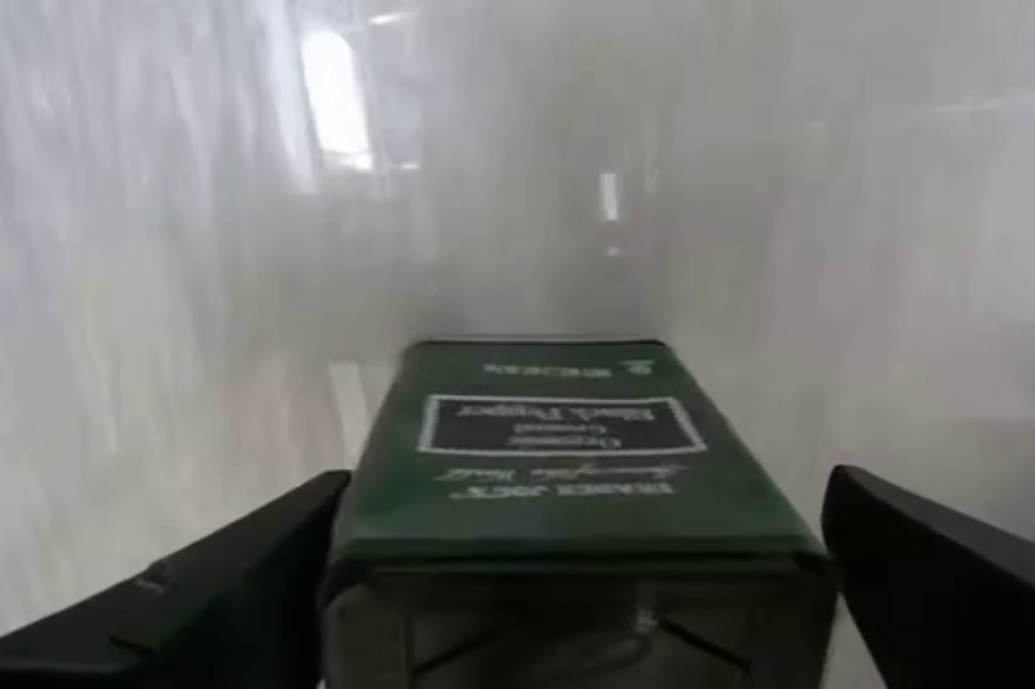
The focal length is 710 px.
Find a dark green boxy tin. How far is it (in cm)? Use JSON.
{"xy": [579, 594], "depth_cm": 7.7}
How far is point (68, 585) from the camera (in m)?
0.17
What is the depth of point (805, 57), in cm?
13.9
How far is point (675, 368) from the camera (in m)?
0.14
